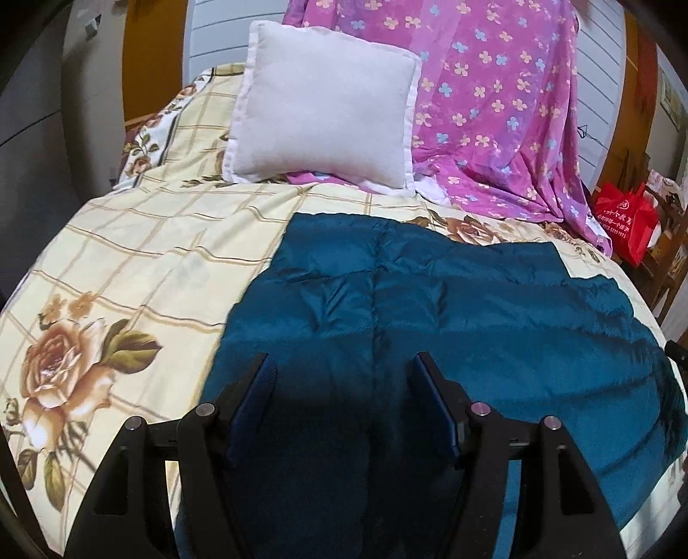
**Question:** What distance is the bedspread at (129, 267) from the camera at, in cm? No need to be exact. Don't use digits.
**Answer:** twenty-six centimetres

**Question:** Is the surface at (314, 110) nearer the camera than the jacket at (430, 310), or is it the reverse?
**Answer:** the jacket at (430, 310)

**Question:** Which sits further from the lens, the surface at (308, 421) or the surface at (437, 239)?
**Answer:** the surface at (437, 239)

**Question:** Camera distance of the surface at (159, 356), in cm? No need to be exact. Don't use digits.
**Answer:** nineteen centimetres

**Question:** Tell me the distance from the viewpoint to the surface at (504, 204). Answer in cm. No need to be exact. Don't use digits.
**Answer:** sixty-three centimetres

